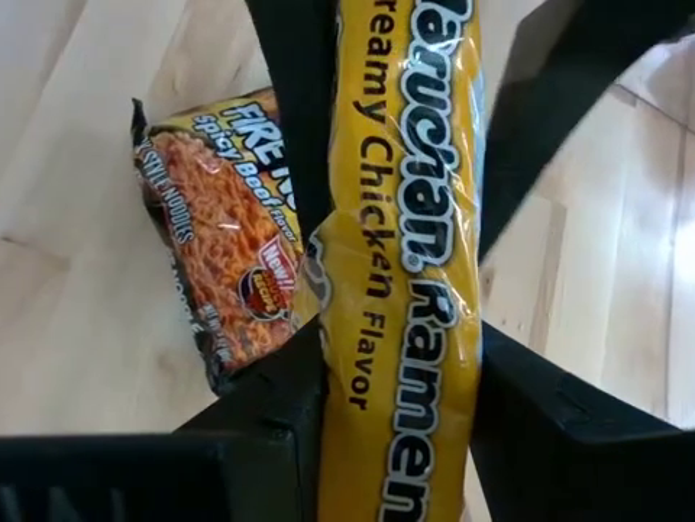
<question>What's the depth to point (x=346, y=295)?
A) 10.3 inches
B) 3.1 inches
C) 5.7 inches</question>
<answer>B</answer>
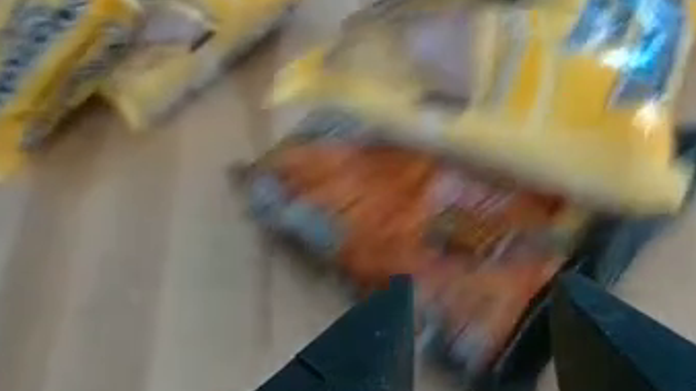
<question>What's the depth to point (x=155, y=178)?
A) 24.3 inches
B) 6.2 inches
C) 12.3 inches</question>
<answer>C</answer>
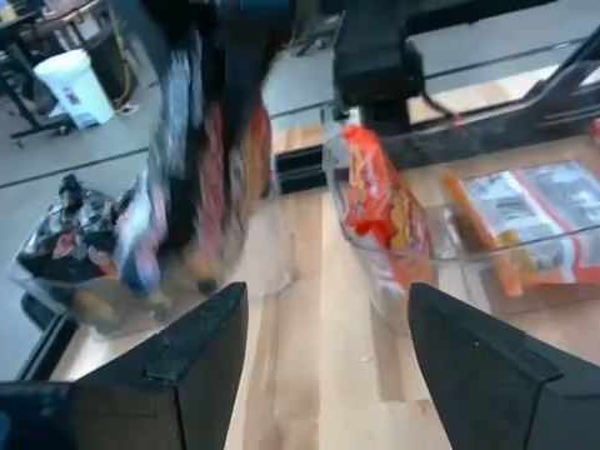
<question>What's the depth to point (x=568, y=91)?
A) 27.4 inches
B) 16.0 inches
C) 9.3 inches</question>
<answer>B</answer>
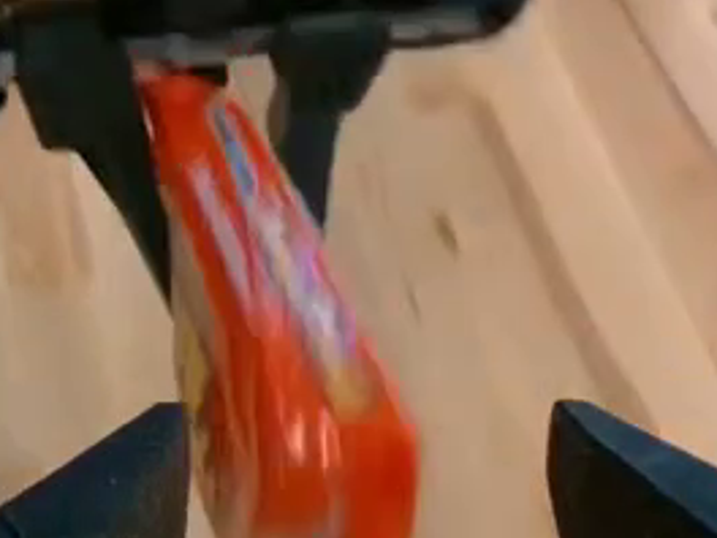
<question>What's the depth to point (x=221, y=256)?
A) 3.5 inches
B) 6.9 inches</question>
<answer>B</answer>
